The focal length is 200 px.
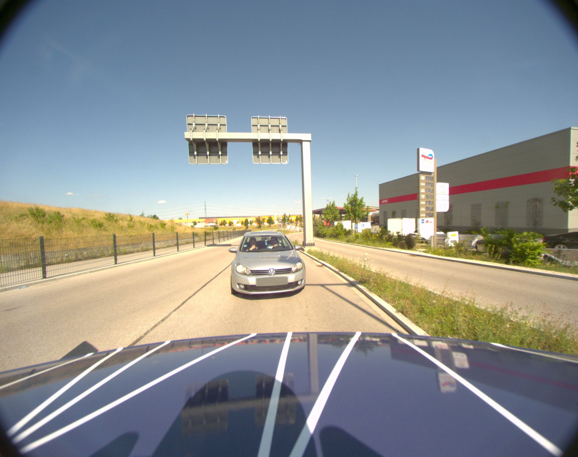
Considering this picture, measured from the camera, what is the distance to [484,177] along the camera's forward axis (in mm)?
22422

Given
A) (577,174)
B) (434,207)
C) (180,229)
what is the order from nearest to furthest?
(577,174) < (434,207) < (180,229)

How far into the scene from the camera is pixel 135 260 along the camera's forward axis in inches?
457

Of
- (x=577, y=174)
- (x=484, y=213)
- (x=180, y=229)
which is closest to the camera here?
(x=577, y=174)

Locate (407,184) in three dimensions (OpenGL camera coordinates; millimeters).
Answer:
(19423, 7619, -33453)

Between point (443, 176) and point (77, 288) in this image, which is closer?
point (77, 288)

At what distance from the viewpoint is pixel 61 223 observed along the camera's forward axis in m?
18.3

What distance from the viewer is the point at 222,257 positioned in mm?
12252

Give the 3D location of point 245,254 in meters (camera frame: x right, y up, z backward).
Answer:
(-1.33, -0.71, -6.05)

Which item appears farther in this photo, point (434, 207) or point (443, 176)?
point (443, 176)

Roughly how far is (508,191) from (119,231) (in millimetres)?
41738

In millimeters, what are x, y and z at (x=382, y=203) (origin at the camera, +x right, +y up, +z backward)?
(18265, 5411, -40222)

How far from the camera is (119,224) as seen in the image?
24833 millimetres

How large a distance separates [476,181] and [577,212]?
1982 centimetres

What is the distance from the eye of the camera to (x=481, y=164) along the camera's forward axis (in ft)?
74.1

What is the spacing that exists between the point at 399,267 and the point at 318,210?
59.1 m

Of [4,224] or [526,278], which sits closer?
[526,278]

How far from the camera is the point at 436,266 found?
814cm

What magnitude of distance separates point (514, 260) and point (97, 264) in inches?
775

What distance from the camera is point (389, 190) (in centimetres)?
3794

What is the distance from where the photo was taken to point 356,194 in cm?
2128

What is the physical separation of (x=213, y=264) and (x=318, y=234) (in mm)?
24049

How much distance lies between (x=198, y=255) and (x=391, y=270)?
37.2ft
